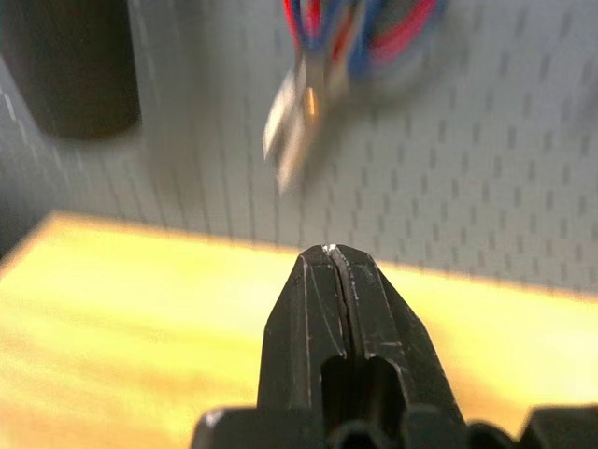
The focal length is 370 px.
- Guess how far the spot at [192, 244] is from the lens. (in metres) Just the number.
= 0.389
- Work out how far the spot at [511, 73] is from the camera's viewpoint. (in metres) Just the number.
= 0.225
- Out of the spot at [394, 140] and the spot at [351, 224], which one is the farther away?
= spot at [351, 224]
- Find the depth of the spot at [132, 181]. (in metres) Just the number.
= 0.369
- Tell me the distance between the camera and the spot at [596, 173]. (in metres) Just the number.
= 0.260
- What's the distance to the spot at [156, 241] from the camera position in metres? Just the number.
= 0.391
